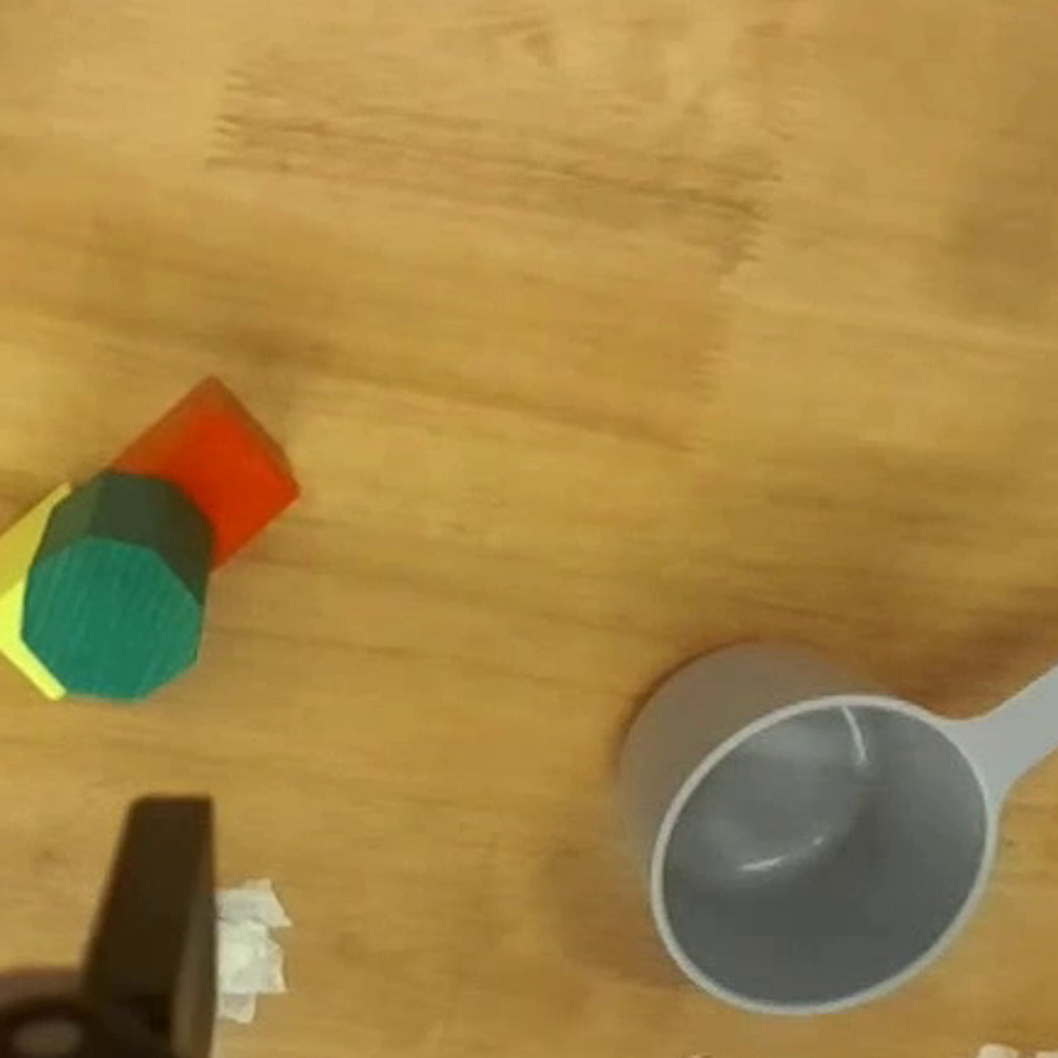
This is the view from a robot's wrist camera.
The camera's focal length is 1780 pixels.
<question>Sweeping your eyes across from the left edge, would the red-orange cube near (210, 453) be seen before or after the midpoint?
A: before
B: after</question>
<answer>A</answer>
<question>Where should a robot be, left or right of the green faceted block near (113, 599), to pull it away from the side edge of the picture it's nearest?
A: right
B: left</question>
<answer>A</answer>
